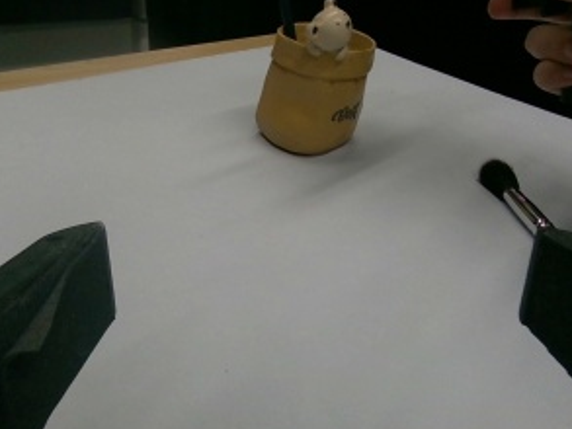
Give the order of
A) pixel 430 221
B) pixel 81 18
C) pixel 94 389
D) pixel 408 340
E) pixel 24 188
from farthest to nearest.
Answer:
pixel 81 18, pixel 430 221, pixel 24 188, pixel 408 340, pixel 94 389

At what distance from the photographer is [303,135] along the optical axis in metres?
0.310

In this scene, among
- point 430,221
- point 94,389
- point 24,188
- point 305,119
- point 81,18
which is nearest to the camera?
point 94,389

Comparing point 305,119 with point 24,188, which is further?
point 305,119

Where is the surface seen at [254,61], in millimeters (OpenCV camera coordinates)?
(-36, -177, 491)

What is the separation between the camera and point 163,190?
26.7 cm

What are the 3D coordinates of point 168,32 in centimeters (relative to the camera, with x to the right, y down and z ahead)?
(-49.2, -76.5, 176.7)

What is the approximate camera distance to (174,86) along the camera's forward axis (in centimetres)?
40.1

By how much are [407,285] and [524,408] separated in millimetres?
75

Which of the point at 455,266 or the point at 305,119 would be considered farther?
the point at 305,119

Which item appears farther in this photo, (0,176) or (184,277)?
(0,176)

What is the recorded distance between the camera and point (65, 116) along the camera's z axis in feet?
1.066

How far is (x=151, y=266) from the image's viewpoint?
0.702ft

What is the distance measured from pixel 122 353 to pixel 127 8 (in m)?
1.752

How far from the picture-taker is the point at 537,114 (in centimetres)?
46.8

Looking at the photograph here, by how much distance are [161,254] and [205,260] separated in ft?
0.078

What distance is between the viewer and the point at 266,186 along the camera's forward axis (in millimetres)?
287

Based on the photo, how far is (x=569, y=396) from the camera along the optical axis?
0.621ft

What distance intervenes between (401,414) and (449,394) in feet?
0.085

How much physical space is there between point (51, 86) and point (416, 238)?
0.326 meters

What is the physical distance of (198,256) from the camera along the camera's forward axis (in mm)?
224

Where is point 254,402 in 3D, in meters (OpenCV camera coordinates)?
(-0.012, 0.074, 0.164)

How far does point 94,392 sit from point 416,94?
1.403 ft
